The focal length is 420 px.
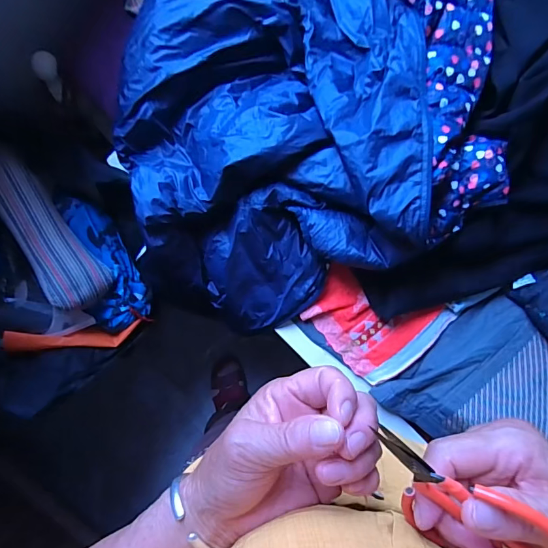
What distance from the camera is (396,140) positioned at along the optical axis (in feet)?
1.961

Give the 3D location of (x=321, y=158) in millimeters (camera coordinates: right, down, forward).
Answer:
(66, -155, 640)

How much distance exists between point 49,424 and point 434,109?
3.522ft

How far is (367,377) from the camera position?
0.749 m

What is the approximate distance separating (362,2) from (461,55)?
0.507ft

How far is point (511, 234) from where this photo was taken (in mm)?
675

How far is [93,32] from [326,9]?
405 millimetres

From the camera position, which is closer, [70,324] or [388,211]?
[388,211]

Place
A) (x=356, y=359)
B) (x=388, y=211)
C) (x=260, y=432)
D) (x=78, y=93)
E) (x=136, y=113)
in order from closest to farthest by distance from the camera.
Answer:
(x=260, y=432)
(x=388, y=211)
(x=136, y=113)
(x=356, y=359)
(x=78, y=93)

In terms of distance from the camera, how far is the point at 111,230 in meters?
0.814

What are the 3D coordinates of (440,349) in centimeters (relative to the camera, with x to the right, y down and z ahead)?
(30.0, 14.5, 74.6)

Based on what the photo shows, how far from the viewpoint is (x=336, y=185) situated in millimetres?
633

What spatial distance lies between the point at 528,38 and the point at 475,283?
0.350 metres

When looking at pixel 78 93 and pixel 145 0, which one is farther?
pixel 78 93

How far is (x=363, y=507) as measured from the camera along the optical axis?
0.896 ft

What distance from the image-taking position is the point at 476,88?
64.0 centimetres

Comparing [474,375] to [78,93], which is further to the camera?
[78,93]

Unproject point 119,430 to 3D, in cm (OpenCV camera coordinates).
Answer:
(-47.5, 48.3, 119.0)

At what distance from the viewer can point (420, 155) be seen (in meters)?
0.594

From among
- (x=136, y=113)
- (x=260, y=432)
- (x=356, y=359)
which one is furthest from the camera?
(x=356, y=359)

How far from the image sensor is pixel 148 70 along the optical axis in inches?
25.49

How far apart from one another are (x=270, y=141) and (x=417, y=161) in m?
0.200

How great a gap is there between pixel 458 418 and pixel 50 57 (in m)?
0.941
